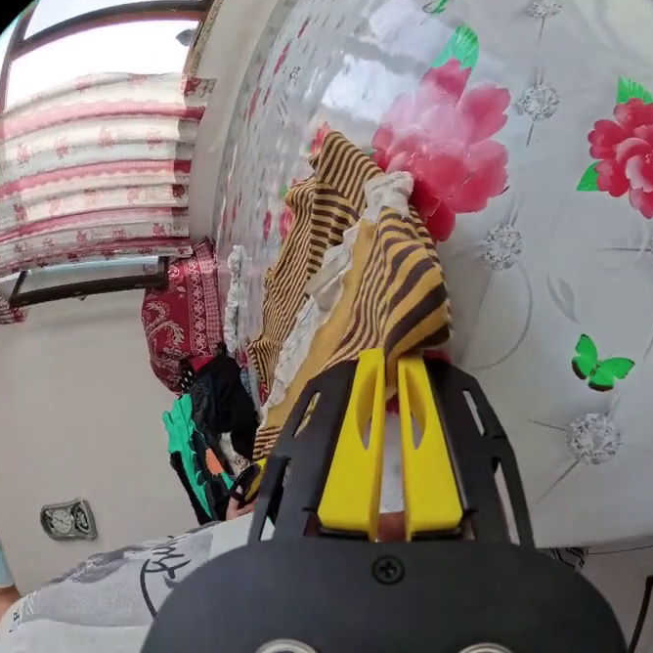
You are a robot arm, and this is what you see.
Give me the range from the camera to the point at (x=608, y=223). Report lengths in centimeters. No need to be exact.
9 cm, roughly.

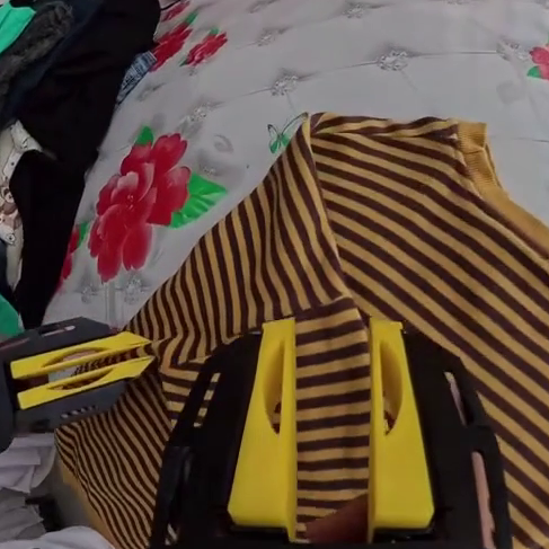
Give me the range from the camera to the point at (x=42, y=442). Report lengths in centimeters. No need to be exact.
95 cm, roughly.

